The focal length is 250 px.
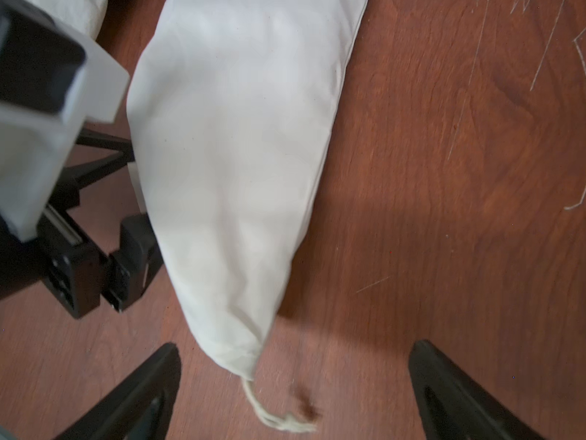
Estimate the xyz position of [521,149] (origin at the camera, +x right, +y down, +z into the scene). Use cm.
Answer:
(15.8, -4.5, 16.6)

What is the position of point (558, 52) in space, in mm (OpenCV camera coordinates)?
(190, -111, 171)

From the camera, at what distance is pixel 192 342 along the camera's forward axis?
20.8 centimetres

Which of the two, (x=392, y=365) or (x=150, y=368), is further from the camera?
(x=392, y=365)

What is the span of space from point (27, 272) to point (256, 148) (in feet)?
0.466

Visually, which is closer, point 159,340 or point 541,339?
point 541,339

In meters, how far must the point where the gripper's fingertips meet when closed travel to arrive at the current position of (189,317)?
0.086

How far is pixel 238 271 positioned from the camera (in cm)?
15.5

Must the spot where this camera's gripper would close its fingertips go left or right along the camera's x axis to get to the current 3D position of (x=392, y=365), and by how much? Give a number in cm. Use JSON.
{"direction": "right", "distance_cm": 6.4}

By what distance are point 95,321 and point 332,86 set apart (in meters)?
0.292

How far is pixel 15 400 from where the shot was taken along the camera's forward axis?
251mm

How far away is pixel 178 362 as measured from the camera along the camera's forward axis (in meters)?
0.097

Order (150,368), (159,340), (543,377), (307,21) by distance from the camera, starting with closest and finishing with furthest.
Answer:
1. (150,368)
2. (543,377)
3. (307,21)
4. (159,340)

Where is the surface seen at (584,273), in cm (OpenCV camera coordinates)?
(17.5, 3.0, 14.5)

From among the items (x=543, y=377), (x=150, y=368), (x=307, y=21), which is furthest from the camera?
(x=307, y=21)

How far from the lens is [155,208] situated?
0.157 meters

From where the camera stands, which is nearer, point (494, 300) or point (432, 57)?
point (494, 300)

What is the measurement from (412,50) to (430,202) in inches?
4.83

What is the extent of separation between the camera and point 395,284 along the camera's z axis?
6.83 inches

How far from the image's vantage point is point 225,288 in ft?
0.497

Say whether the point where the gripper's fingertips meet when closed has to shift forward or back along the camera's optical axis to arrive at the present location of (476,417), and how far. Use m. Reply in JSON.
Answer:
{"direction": "back", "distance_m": 0.033}

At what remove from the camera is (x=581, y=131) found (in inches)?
6.24

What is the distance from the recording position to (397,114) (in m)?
0.195

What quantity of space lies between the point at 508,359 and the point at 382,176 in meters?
0.133

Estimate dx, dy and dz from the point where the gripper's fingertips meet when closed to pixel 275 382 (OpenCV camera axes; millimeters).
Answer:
(-15, 62, 88)

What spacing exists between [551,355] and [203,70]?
281mm

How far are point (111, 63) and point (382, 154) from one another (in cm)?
17.5
